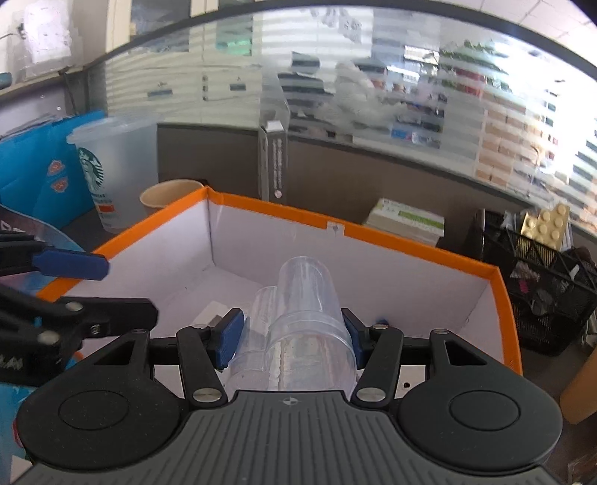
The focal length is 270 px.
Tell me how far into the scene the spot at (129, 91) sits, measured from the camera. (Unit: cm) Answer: I'd estimate 53.1 centimetres.
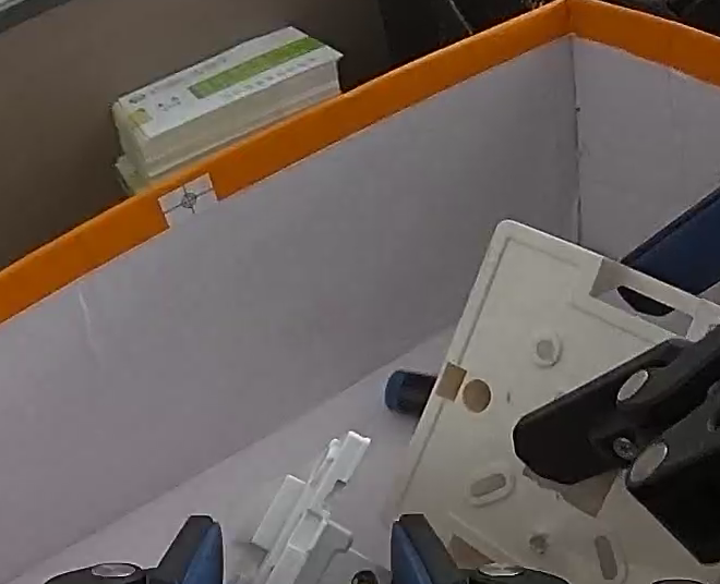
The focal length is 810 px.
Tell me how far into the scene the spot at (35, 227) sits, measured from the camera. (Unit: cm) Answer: I'd estimate 35.5 centimetres.
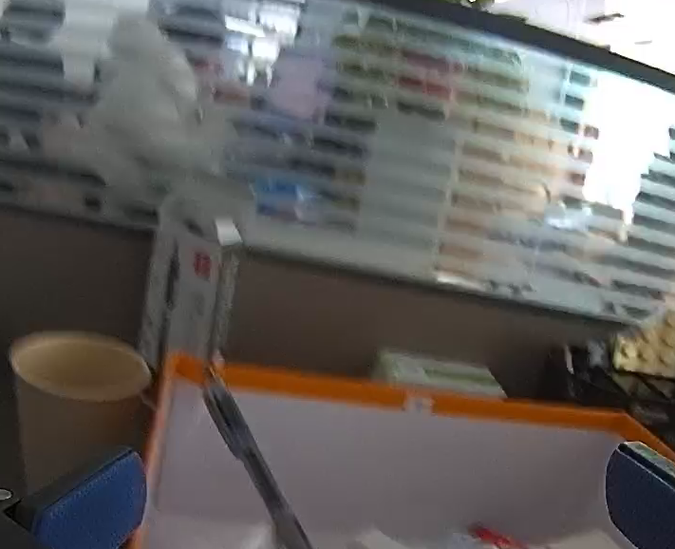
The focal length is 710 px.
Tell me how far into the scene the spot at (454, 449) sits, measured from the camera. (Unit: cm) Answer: I'd estimate 41.1 centimetres.
